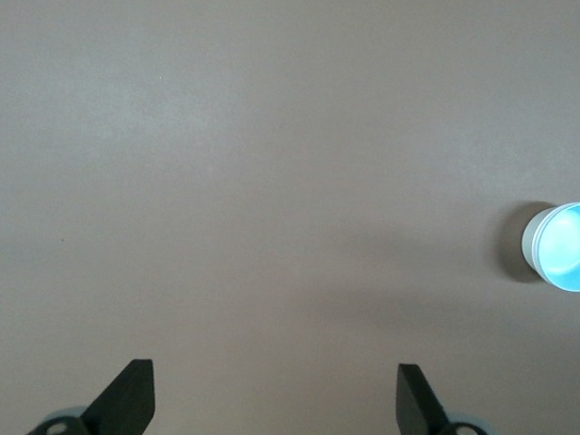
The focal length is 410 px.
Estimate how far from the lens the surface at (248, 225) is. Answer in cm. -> About 57.5 centimetres.
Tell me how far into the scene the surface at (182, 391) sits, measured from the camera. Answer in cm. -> The depth is 60.1 centimetres.
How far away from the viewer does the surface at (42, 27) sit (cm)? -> Looks like 54.4 centimetres.
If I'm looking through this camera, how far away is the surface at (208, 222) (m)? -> Roughly 0.574 metres.
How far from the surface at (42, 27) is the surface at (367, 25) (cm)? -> approx 42.1 centimetres
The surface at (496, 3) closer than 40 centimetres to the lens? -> nope
